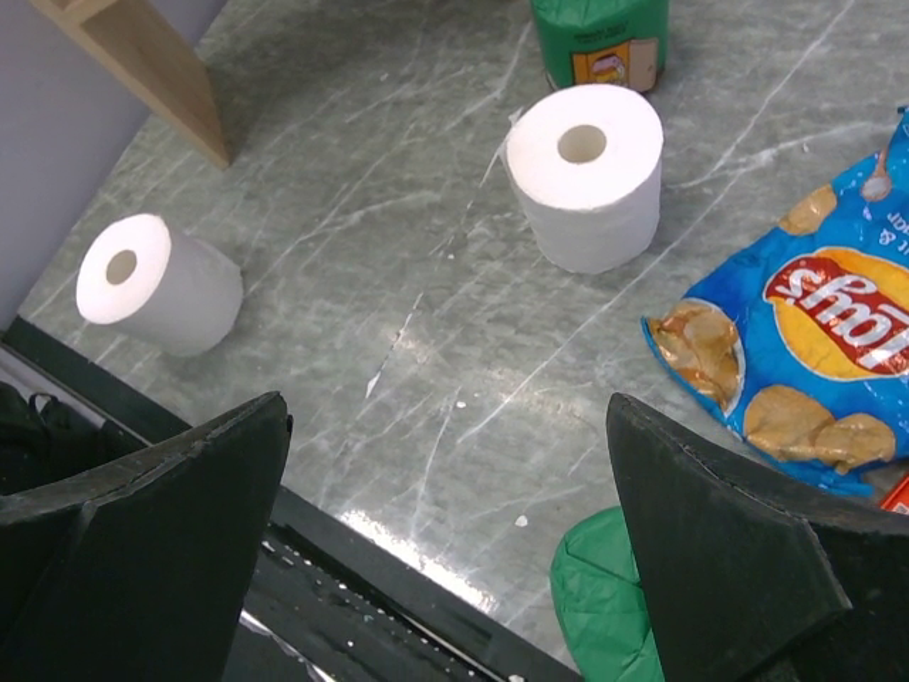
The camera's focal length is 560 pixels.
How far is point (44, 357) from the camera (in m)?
0.65
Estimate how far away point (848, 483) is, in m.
0.35
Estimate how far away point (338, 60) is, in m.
0.67
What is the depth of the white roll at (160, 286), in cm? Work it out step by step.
True size ~ 10.5 cm
Edge pixels: (140, 338), (180, 235)
Size in the image = sqrt((180 - 140)**2 + (338 - 235)**2) = 110 px
Depth = focal length * true size / size in the image = 560 * 10.5 / 110 = 53.5 cm
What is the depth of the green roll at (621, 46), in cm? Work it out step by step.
True size ~ 11.0 cm
Edge pixels: (541, 46), (666, 46)
Size in the image = 666 - 541 = 125 px
Depth = focal length * true size / size in the image = 560 * 11.0 / 125 = 49.3 cm
